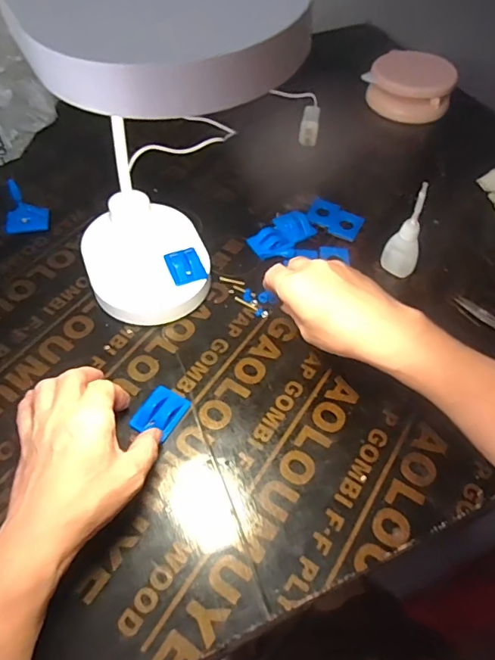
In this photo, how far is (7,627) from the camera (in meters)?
0.258

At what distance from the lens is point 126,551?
1.120ft

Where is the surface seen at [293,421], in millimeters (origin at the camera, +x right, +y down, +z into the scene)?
(39, 79, 408)

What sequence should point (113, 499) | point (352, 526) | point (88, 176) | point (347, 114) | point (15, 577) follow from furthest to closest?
point (347, 114)
point (88, 176)
point (352, 526)
point (113, 499)
point (15, 577)

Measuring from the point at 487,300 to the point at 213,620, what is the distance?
1.288ft

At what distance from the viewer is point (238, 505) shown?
0.363 meters

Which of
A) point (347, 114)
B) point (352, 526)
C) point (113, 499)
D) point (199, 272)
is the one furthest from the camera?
point (347, 114)

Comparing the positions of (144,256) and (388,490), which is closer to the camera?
(388,490)

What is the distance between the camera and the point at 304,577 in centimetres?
33.5

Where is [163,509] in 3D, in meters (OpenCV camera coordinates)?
(-0.064, 0.135, 0.359)

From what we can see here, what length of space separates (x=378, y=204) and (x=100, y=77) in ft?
1.641

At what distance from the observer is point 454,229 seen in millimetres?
549

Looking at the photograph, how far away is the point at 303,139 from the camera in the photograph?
25.74 inches

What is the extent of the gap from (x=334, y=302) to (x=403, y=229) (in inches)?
6.14

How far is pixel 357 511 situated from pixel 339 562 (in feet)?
0.132

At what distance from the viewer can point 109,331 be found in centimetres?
45.8

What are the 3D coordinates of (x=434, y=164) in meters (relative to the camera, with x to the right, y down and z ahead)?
(0.244, -0.217, 0.623)

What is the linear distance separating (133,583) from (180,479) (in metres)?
0.078

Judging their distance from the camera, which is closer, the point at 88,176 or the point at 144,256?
the point at 144,256

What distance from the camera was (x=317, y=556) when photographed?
344 millimetres

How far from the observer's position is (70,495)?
297 mm

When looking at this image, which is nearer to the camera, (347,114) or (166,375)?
(166,375)

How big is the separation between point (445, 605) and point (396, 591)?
8.6 centimetres
